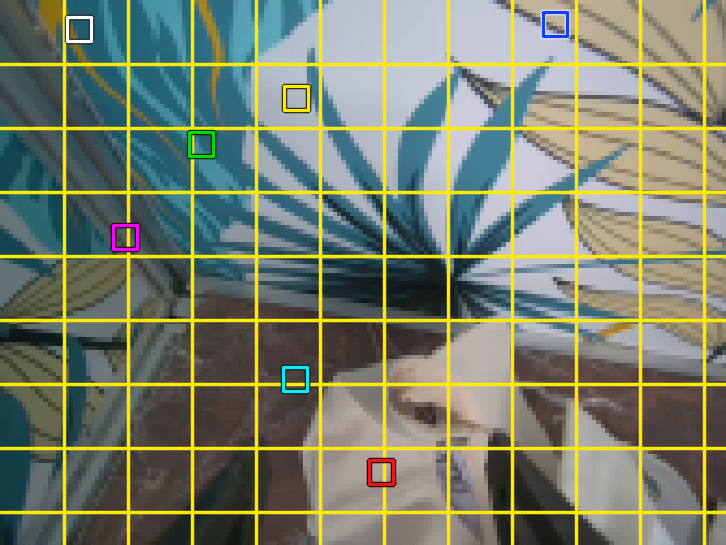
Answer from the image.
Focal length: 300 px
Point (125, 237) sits 29 cm from the camera.
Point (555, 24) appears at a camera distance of 15 cm.
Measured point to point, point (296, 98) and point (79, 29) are 13 cm apart.
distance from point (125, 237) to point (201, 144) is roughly 12 cm
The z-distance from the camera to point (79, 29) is 19 cm.
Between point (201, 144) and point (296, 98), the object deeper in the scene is point (201, 144).
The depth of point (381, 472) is 25 cm.
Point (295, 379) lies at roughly 30 cm from the camera.
